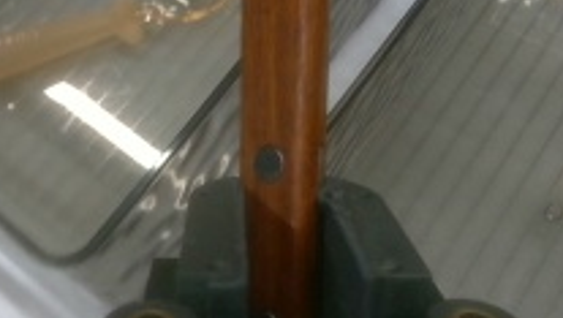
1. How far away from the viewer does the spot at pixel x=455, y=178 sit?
About 9.5 inches.
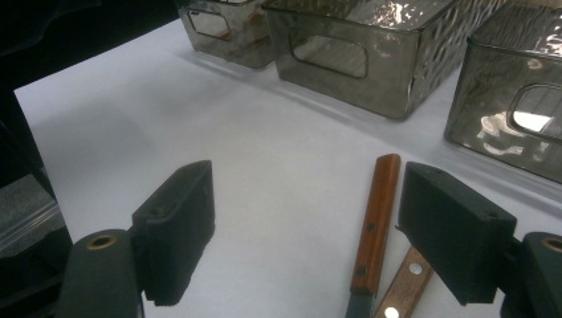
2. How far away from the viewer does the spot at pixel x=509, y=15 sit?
About 7.7 inches.
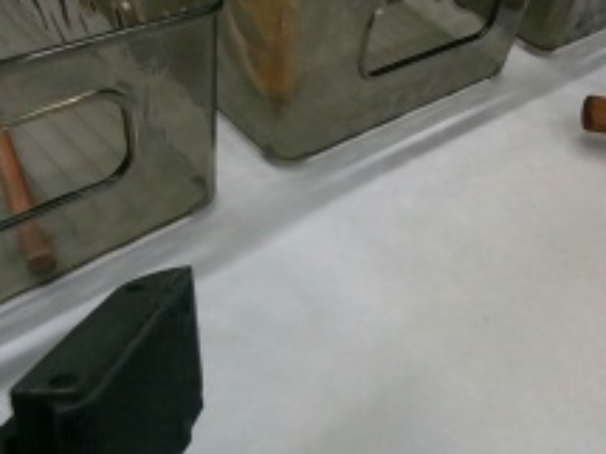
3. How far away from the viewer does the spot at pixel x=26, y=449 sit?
About 2.6 inches.
